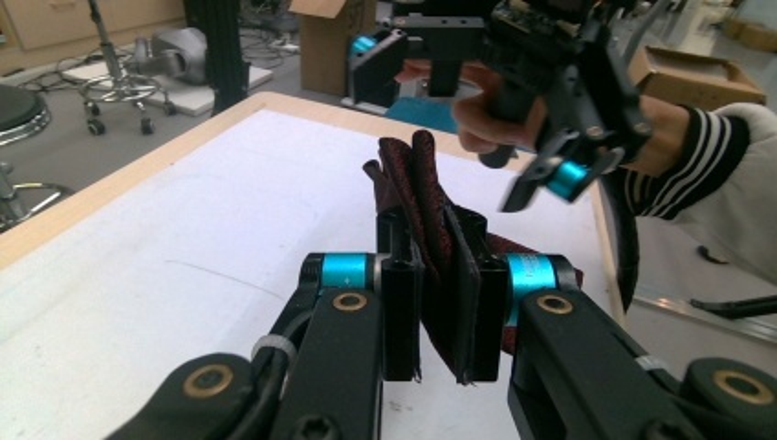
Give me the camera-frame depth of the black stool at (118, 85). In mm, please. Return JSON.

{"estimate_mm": 1808}

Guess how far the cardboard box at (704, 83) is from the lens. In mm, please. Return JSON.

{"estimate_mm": 1492}

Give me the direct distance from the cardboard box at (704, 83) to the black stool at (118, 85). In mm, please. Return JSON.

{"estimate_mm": 2462}

